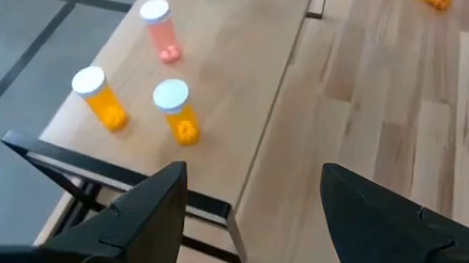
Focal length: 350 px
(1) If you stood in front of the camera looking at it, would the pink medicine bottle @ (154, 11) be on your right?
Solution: yes
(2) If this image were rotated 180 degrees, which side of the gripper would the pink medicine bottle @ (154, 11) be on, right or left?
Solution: right
